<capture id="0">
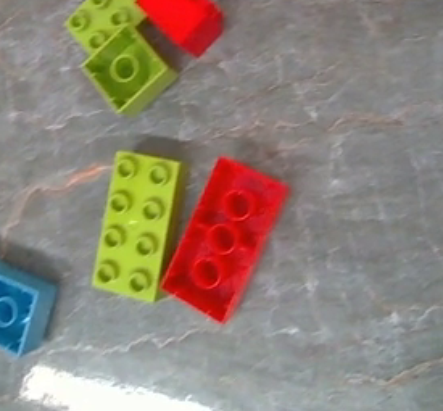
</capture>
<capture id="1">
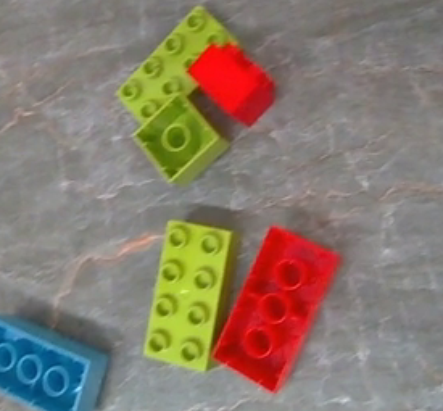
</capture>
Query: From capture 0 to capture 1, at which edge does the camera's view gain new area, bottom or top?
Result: top
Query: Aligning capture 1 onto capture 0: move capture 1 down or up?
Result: up
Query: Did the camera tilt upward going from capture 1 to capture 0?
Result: no
